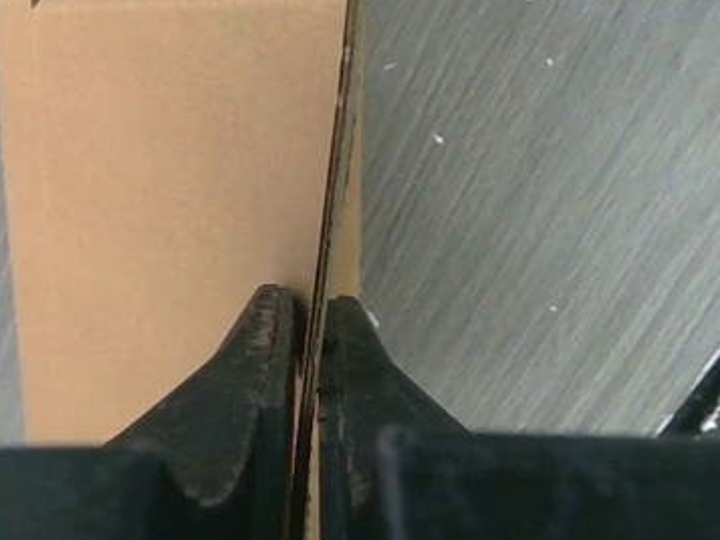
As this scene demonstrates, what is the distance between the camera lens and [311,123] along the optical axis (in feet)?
0.472

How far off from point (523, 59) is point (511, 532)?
301 millimetres

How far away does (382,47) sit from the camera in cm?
32.8

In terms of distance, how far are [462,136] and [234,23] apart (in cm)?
19.1

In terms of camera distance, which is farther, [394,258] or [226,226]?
[394,258]

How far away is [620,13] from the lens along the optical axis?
0.303m

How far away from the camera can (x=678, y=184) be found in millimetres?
314

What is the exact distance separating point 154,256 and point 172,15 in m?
0.048

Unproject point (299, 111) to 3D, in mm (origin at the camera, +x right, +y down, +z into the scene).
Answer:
(-10, -27, 145)

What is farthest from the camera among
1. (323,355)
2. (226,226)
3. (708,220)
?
(708,220)

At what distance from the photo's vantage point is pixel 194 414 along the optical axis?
91 mm

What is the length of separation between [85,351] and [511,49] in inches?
7.76

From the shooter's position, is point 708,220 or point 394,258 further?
point 394,258

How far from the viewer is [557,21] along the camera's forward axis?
1.015 feet

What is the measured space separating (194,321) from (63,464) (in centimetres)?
13.7

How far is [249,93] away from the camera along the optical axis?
150 millimetres

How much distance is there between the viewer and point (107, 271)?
181 mm

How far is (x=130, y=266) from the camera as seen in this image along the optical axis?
0.581 feet

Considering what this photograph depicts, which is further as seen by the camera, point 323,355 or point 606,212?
point 606,212

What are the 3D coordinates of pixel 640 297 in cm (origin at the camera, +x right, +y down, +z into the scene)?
(10.3, 1.0, 32.9)

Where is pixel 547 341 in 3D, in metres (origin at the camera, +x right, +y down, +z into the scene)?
(0.072, 0.027, 0.343)

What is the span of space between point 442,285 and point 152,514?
1.022 ft

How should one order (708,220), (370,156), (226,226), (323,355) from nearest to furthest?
(323,355) → (226,226) → (708,220) → (370,156)
